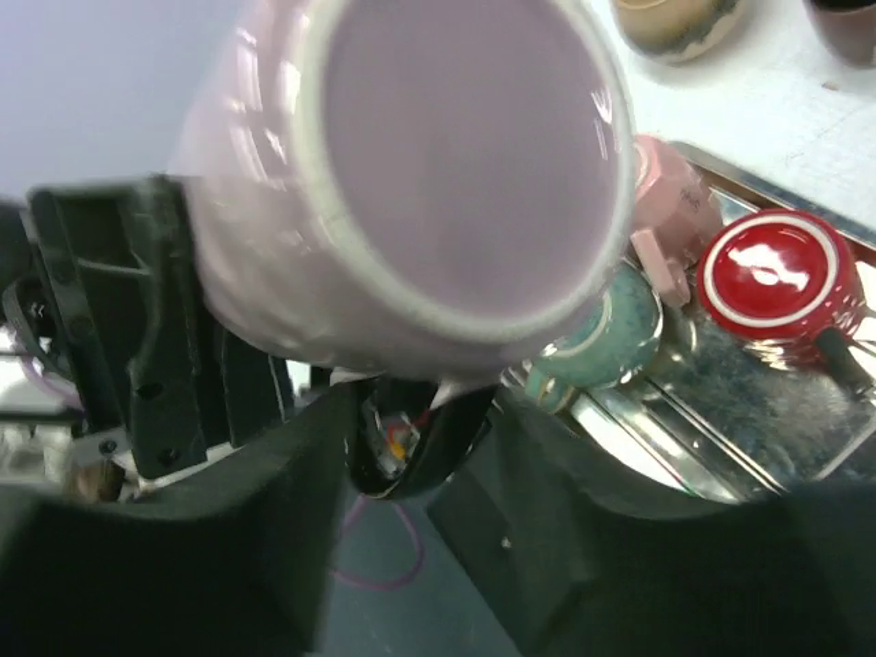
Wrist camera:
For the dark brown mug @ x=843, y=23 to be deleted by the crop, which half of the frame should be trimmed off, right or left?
Right.
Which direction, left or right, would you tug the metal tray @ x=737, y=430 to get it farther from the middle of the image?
Right.
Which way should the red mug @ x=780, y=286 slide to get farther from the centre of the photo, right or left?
Right.
